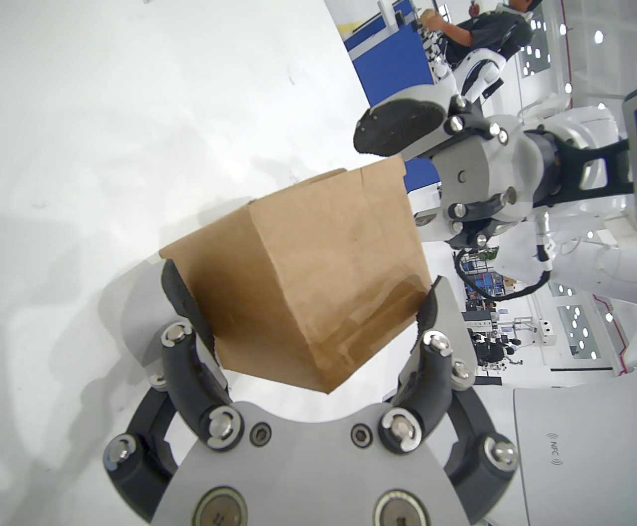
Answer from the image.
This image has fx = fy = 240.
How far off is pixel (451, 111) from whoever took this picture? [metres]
Estimated at 0.139 metres.

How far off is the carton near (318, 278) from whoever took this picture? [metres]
Estimated at 0.088 metres.

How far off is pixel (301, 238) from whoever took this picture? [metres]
Estimated at 0.084 metres.

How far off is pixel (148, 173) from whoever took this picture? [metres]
Estimated at 0.128 metres.

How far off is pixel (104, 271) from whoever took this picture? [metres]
Estimated at 0.105 metres.

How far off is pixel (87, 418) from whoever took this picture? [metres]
Estimated at 0.091 metres.

